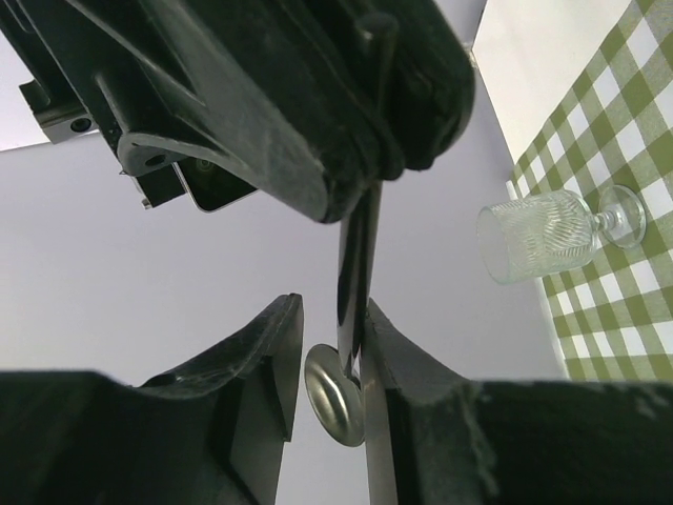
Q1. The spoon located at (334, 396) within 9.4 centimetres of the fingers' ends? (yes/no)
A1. yes

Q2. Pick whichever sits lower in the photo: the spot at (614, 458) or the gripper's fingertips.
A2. the spot at (614, 458)

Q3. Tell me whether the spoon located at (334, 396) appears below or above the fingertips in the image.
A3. below

